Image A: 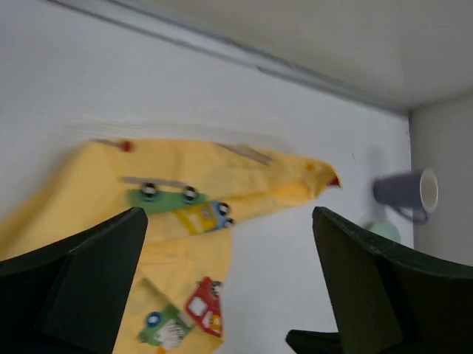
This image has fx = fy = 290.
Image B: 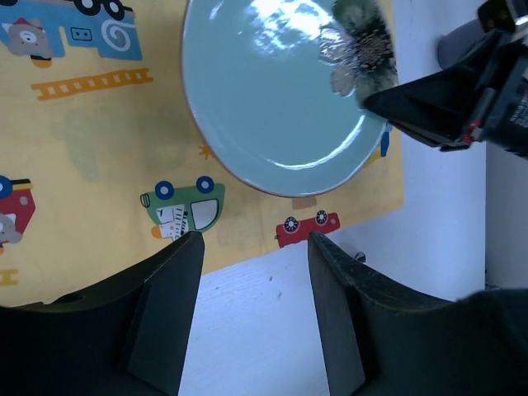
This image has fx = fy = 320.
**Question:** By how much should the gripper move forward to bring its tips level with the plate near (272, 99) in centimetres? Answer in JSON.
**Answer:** {"answer_cm": 13.1}

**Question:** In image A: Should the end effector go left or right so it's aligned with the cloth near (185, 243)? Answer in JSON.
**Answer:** {"answer": "left"}

